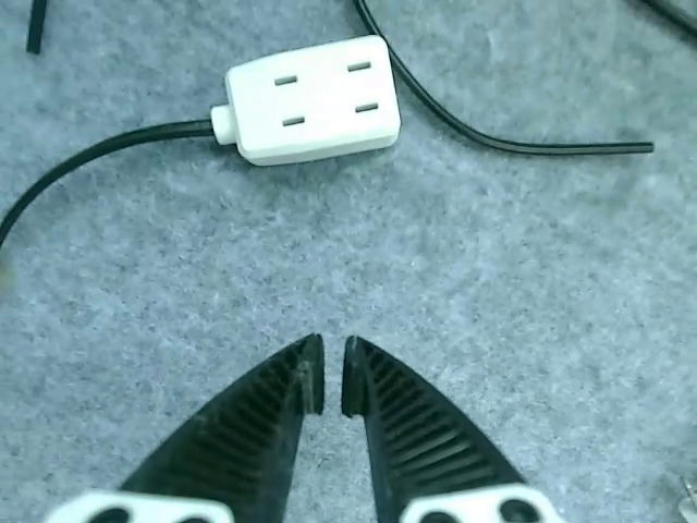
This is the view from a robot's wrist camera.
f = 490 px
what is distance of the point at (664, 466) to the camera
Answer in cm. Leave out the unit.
18.7
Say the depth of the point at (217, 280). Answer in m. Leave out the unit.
0.172
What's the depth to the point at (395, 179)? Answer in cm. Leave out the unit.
16.7
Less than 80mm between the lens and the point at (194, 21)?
No.
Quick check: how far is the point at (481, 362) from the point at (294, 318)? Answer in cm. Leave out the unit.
6.9
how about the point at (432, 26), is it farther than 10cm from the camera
Yes.
